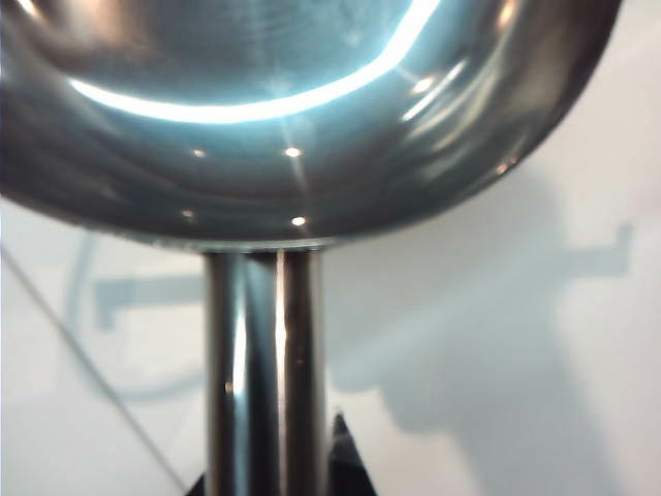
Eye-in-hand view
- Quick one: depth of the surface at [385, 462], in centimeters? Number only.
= 18.0
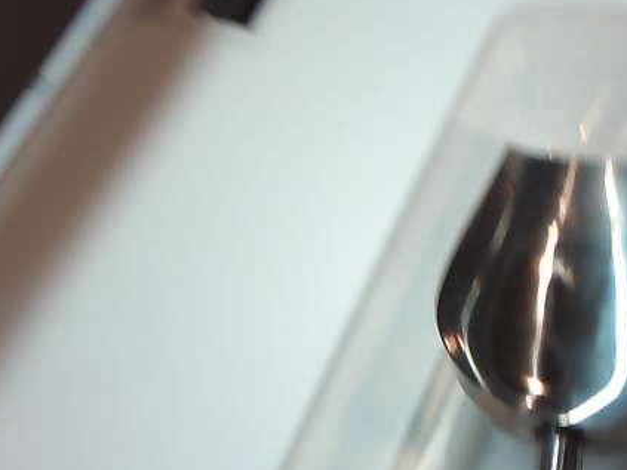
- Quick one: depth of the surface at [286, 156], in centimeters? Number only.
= 44.5
